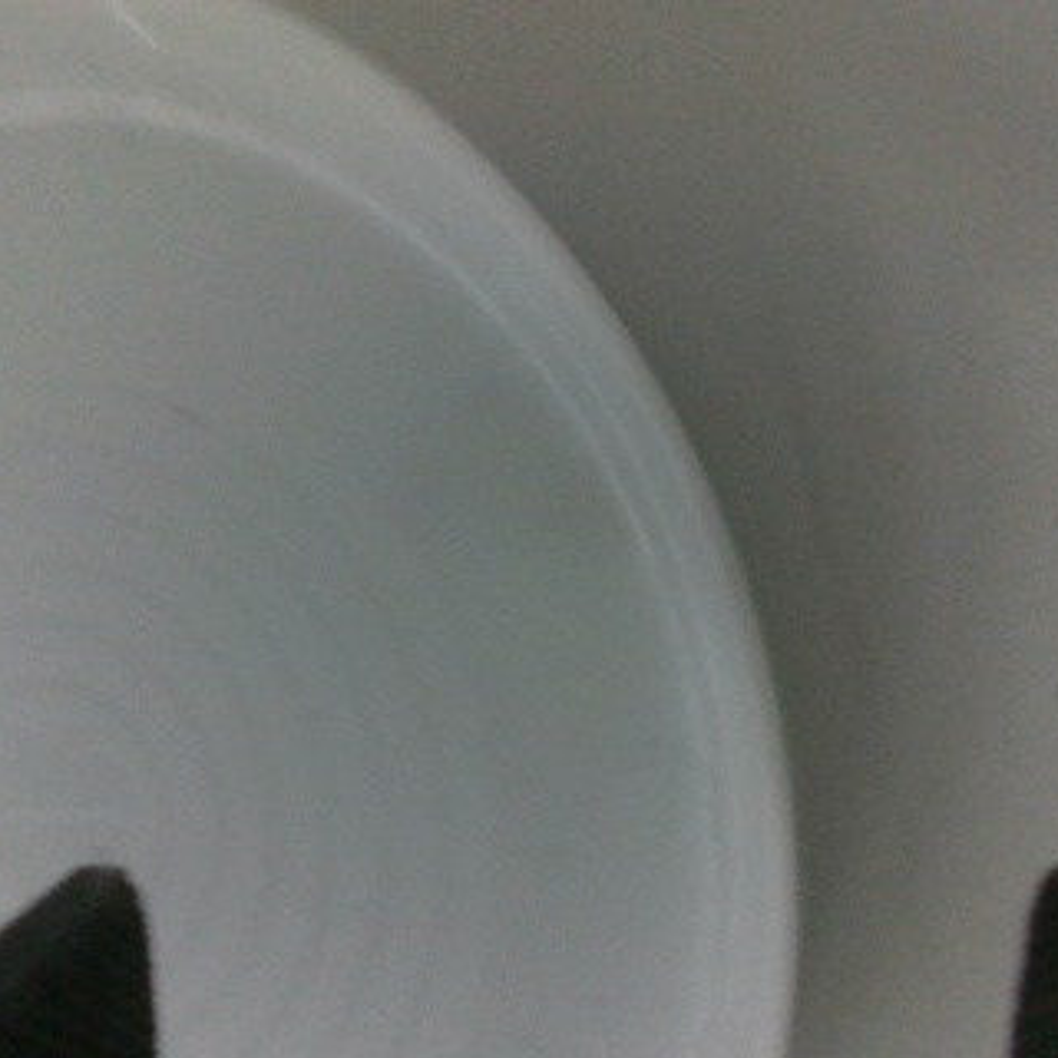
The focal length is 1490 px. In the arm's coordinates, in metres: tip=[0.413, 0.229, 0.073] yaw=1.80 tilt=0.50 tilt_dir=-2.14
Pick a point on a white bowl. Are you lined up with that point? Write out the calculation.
White bowl: at (81, 500)
Where the gripper would land: (738, 861)
Gap right in the picture ≈ -0.079 m
Gap up in the picture ≈ 0.042 m
Picture right, in the arm's axes = (cos(yaw), sin(yaw)) = (cos(1.80), sin(1.80)) = (-0.227, 0.974)
Picture up, in the arm's axes = (-sin(yaw), cos(yaw)) = (-0.974, -0.227)
Move = gap right × picture right + gap up × picture up = -0.079 × (-0.227, 0.974) + 0.042 × (-0.974, -0.227) = (-0.023, -0.086) m
New position = tip + move = (0.413, 0.229) + (-0.023, -0.086) = (0.390, 0.143) m
Length of the move = √((-0.023)² + (-0.086)²) = 0.089 m
Lined up (within 0.02 m)? 0.089 ≥ 0.02, so no
